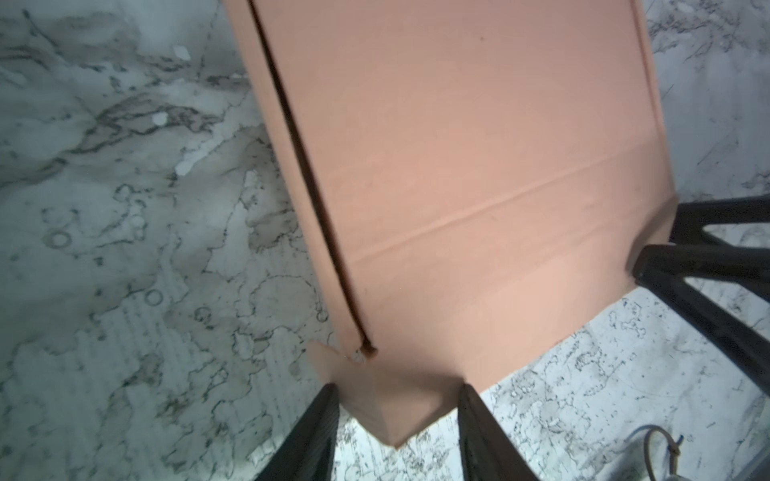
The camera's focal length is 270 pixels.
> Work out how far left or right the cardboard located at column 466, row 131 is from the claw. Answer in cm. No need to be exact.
Right 2 cm.
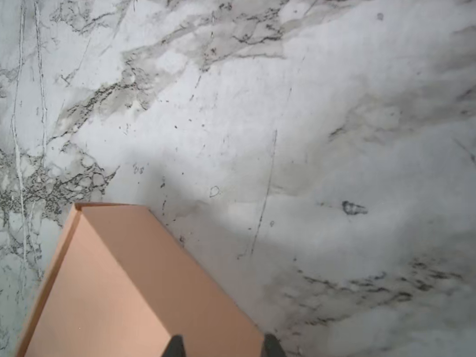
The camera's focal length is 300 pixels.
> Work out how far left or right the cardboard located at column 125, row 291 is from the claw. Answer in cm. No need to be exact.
Left 4 cm.
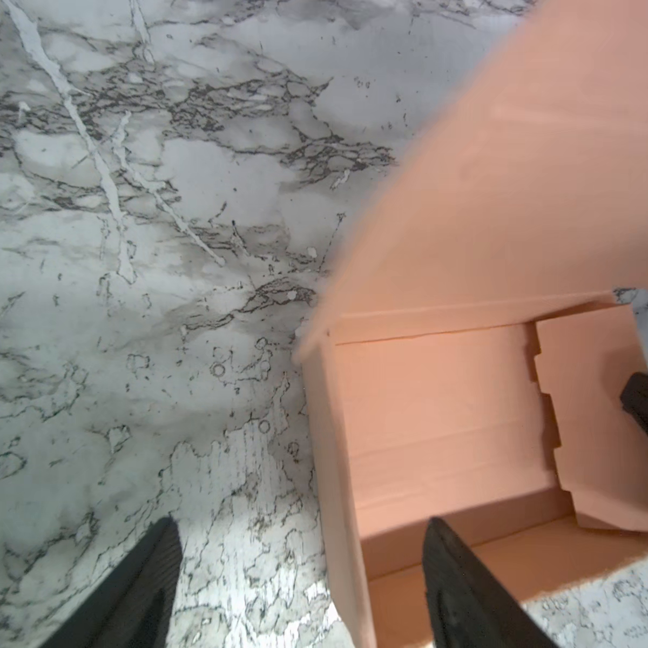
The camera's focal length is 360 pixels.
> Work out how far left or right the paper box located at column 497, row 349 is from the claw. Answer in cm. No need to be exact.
Right 11 cm.
